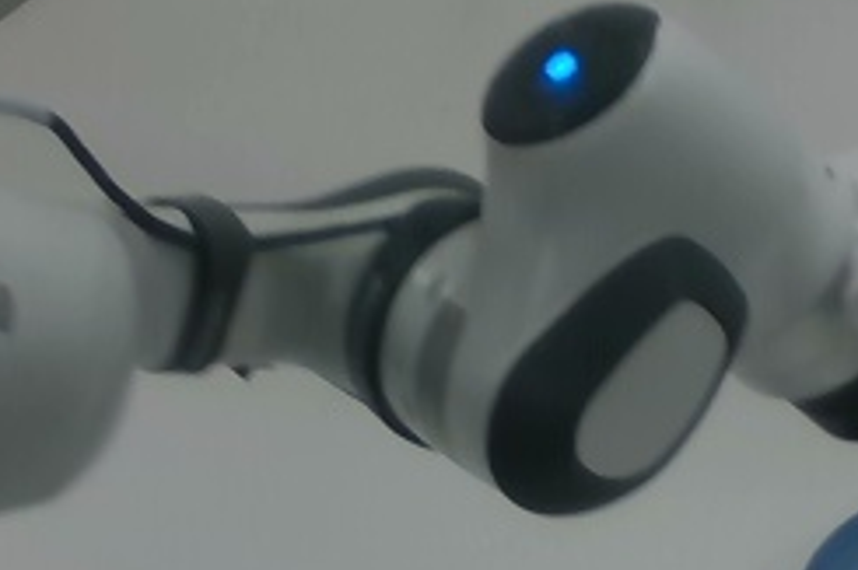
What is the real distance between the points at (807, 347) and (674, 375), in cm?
8.3
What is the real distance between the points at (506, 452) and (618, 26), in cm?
15.2
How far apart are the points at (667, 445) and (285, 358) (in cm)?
15.7
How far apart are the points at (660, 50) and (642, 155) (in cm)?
3.6
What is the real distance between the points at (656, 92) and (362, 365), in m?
0.161
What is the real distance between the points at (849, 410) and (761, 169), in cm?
13.9
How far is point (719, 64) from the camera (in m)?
0.740
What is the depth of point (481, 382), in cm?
73.8
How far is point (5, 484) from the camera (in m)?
0.623
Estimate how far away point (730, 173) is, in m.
0.740
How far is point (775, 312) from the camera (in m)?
0.786
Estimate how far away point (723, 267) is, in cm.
75.6
